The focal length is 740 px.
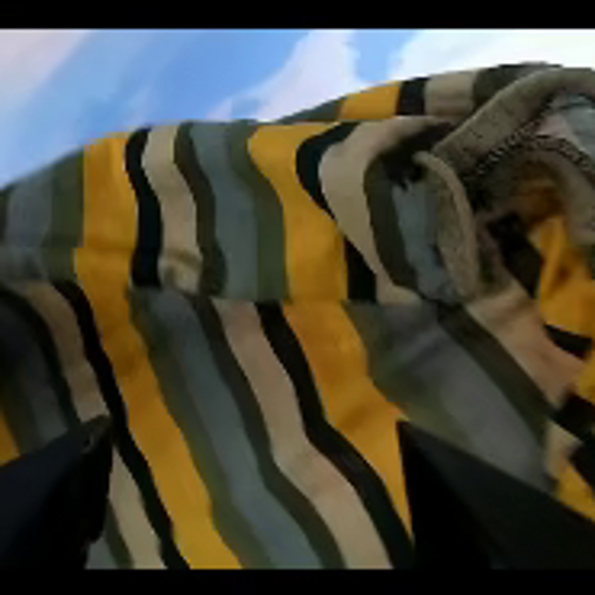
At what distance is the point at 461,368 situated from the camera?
0.328m

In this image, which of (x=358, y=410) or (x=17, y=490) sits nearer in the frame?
(x=17, y=490)

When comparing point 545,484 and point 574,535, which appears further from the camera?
point 545,484

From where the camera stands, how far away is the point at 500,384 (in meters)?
0.319

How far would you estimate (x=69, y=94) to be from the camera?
0.501m

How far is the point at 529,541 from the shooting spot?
10.7cm

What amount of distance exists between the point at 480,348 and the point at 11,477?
240 millimetres

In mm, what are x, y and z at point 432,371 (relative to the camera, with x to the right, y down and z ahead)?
(60, 33, 334)

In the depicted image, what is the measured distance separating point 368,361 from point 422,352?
25 mm

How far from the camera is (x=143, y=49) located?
47.3 cm

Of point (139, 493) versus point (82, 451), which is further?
point (139, 493)

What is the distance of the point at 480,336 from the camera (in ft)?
1.070

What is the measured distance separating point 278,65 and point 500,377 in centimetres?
21.5

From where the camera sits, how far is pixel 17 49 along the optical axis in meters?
0.534

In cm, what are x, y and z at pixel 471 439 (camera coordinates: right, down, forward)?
(7.5, 6.1, 32.3)

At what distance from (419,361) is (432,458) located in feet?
0.646

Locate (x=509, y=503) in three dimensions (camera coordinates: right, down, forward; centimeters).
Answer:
(3.4, 3.3, 12.0)

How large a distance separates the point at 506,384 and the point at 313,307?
0.309ft

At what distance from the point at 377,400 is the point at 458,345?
0.143 feet

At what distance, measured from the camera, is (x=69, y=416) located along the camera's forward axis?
1.267 feet

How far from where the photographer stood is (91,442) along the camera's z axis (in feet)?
0.475
